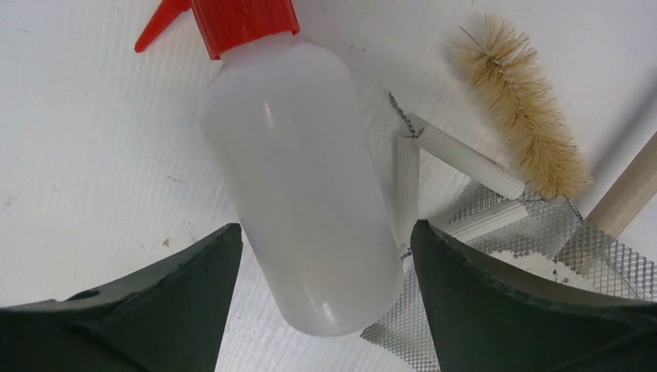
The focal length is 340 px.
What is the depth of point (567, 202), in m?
0.17
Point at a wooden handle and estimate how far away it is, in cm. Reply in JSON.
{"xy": [620, 201], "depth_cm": 15.6}
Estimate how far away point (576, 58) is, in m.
0.15
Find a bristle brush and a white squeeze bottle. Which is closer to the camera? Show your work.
Bristle brush: at (520, 101), depth ≈ 14.3 cm
White squeeze bottle: at (302, 171), depth ≈ 11.6 cm
Comparison: 11.6 < 14.3
Closer to the camera: white squeeze bottle
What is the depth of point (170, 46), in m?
0.15
